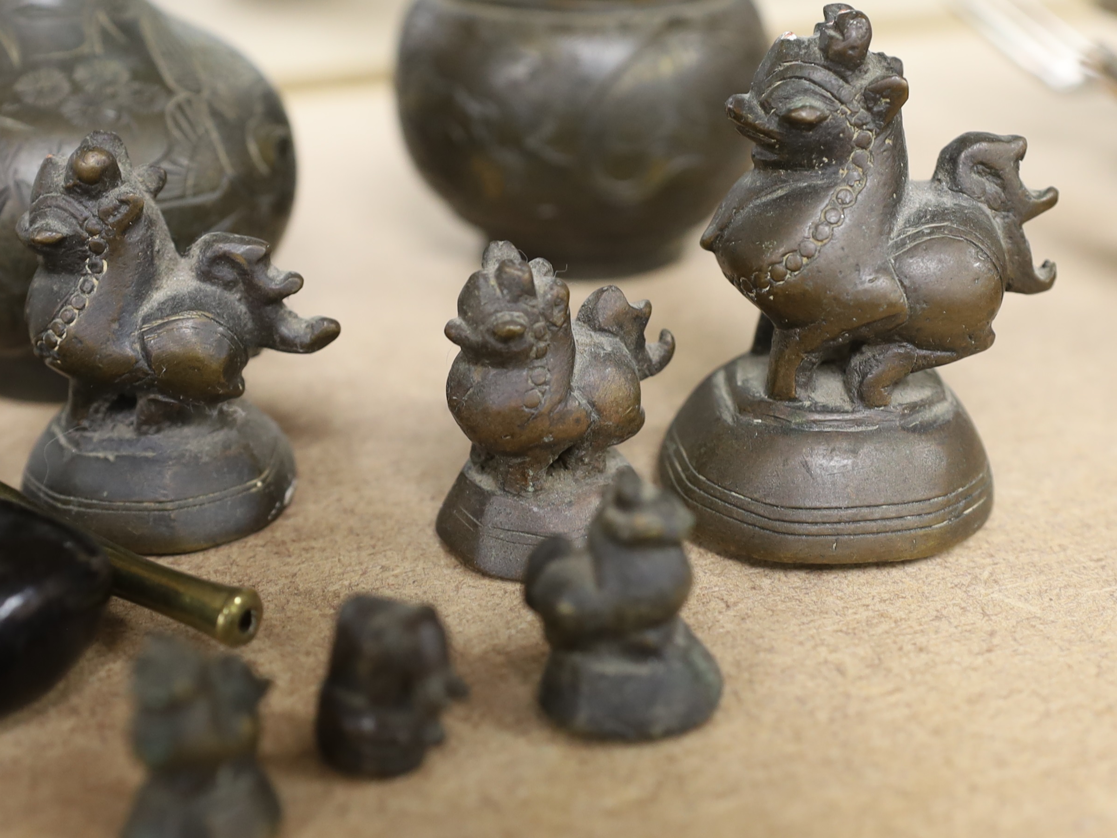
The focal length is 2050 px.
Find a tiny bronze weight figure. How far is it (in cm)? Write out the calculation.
Pixel: (852, 316)
Endpoints: (824, 560), (864, 16)
Size in the image = sqrt((864 - 824)^2 + (560 - 16)^2) = 545 px
Actual size: about 10.1 cm
Distance = focal length * actual size / size in the image = 2050 * 10.1 / 545 = 38.0 cm
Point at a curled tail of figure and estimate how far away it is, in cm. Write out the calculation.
Pixel: (1003, 197)
Endpoints: (967, 134), (1045, 288)
Size in the image = sqrt((1045 - 967)^2 + (288 - 134)^2) = 173 px
Actual size: about 3.2 cm
Distance = focal length * actual size / size in the image = 2050 * 3.2 / 173 = 37.9 cm
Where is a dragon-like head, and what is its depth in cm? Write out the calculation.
Pixel: (87, 201)
Endpoints: (32, 251), (131, 163)
Size in the image = sqrt((131 - 32)^2 + (251 - 163)^2) = 132 px
Actual size: about 2.4 cm
Distance = focal length * actual size / size in the image = 2050 * 2.4 / 132 = 37.3 cm
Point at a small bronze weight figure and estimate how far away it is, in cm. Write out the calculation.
Pixel: (155, 360)
Endpoints: (99, 132), (199, 548)
Size in the image = sqrt((199 - 99)^2 + (548 - 132)^2) = 428 px
Actual size: about 8.0 cm
Distance = focal length * actual size / size in the image = 2050 * 8.0 / 428 = 38.3 cm
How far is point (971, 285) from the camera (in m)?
0.37
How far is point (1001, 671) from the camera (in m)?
0.36
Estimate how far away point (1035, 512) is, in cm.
41.1
